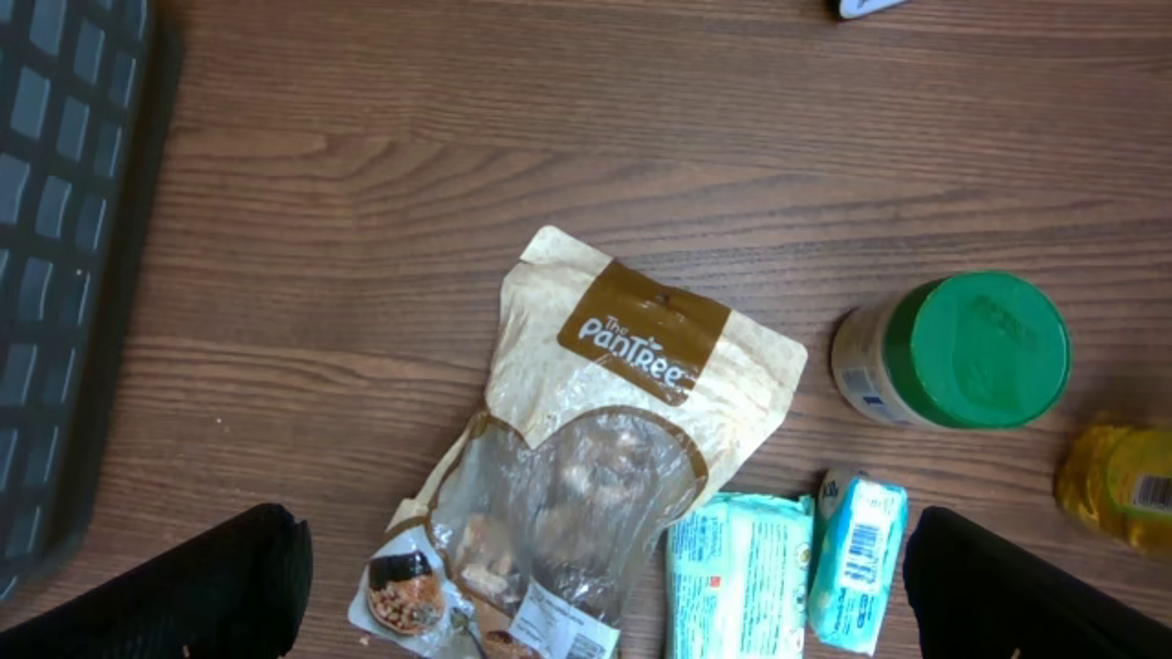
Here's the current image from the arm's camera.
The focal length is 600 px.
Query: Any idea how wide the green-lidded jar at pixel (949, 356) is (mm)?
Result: 62 mm
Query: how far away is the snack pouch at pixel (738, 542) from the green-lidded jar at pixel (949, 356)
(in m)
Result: 0.128 m
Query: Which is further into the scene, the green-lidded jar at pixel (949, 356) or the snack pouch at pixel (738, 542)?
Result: the snack pouch
